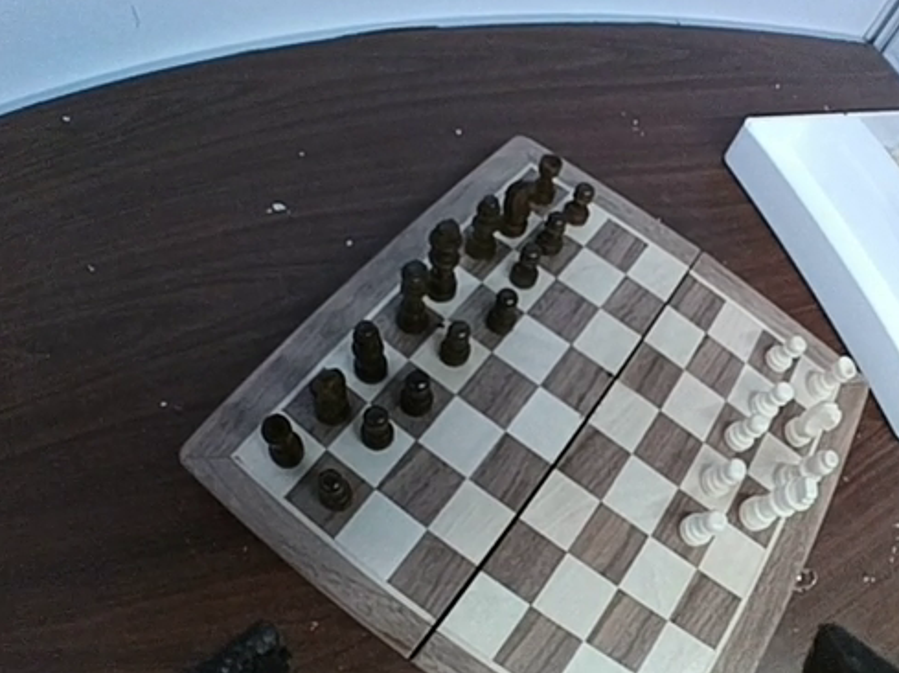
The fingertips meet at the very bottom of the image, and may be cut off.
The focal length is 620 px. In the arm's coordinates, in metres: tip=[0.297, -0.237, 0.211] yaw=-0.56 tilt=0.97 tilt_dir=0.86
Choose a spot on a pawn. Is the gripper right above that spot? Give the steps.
Pawn: at (523, 274)
Spot straight below the gripper: (459, 669)
Error right in the picture ≈ 0.020 m
Error up in the picture ≈ 0.200 m
Picture right, in the arm's axes = (cos(yaw), sin(yaw)) = (cos(-0.56), sin(-0.56)) = (0.847, -0.531)
Picture up, in the arm's axes = (-sin(yaw), cos(yaw)) = (0.531, 0.847)
Move = error right * picture right + error up * picture up = 0.020 * (0.847, -0.531) + 0.200 * (0.531, 0.847) = (0.123, 0.159) m
New position = tip + move = (0.297, -0.237) + (0.123, 0.159) = (0.420, -0.078) m
Distance to move = sqrt(0.123^2 + 0.159^2) = 0.201 m
Lined up (within 0.02 m)? 0.201 >= 0.02, so no
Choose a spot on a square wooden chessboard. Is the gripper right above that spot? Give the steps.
Square wooden chessboard: at (508, 545)
Spot straight below the gripper: (459, 669)
Error right in the picture ≈ 0.019 m
Error up in the picture ≈ 0.058 m
Picture right, in the arm's axes = (cos(yaw), sin(yaw)) = (cos(-0.56), sin(-0.56)) = (0.847, -0.531)
Picture up, in the arm's axes = (-sin(yaw), cos(yaw)) = (0.531, 0.847)
Move = error right * picture right + error up * picture up = 0.019 * (0.847, -0.531) + 0.058 * (0.531, 0.847) = (0.047, 0.039) m
New position = tip + move = (0.297, -0.237) + (0.047, 0.039) = (0.344, -0.198) m
Distance to move = sqrt(0.047^2 + 0.039^2) = 0.061 m
Lined up (within 0.02 m)? 0.061 >= 0.02, so no
